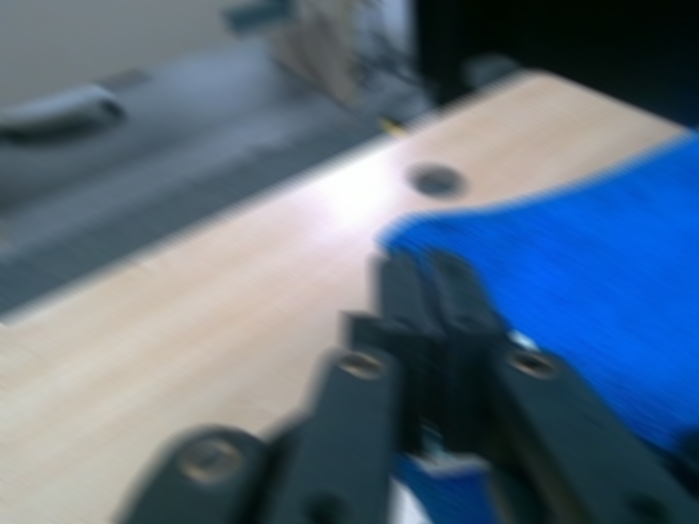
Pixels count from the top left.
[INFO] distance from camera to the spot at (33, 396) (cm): 30.9
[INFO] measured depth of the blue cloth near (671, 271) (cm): 14.9
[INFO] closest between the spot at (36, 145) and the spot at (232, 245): spot at (232, 245)
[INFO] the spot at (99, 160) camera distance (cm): 155.4
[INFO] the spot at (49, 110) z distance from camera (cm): 160.6
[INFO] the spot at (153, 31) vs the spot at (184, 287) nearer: spot at (184, 287)
